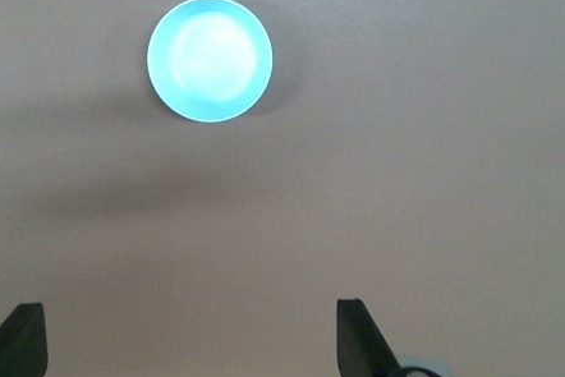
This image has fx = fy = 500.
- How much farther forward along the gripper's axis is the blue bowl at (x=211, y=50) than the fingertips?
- 0.361 meters
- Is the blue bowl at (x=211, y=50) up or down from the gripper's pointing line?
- up
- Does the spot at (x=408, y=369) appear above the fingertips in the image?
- no
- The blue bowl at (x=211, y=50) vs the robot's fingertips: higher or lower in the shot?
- higher
